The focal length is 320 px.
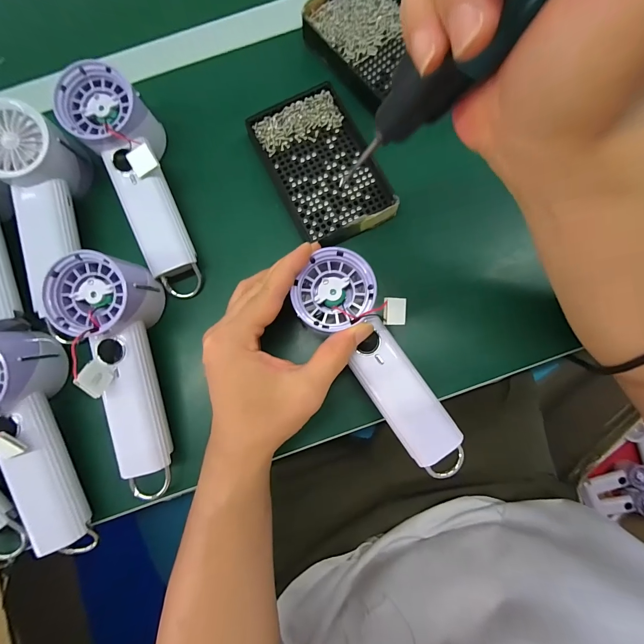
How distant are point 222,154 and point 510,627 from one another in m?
0.49

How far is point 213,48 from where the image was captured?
300 millimetres

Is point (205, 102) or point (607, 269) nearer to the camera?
point (607, 269)

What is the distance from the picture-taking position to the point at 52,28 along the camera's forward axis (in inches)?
21.08

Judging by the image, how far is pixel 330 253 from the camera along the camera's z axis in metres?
0.24

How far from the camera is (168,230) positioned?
27.1cm

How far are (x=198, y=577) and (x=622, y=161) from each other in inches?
13.27

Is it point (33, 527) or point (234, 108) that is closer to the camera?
point (33, 527)

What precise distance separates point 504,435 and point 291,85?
0.47m

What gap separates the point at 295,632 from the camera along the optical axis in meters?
0.36

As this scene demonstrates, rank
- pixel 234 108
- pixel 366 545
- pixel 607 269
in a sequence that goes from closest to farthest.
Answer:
pixel 607 269
pixel 234 108
pixel 366 545

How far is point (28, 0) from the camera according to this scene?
50.4cm

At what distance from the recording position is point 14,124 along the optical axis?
0.26 metres

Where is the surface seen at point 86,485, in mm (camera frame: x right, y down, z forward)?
(-197, 137, 269)

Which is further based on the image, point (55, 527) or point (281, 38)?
point (281, 38)

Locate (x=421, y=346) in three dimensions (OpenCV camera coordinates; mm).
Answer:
(120, 29, 386)

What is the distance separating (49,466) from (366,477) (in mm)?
334

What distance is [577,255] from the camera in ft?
0.63

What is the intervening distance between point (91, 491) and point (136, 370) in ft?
0.38

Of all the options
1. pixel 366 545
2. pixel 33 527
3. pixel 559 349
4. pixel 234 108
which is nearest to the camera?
pixel 33 527

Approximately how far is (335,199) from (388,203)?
4.8 cm

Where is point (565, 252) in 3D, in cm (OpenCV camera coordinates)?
(14.8, -4.2, 19.5)

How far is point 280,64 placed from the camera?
0.33 meters
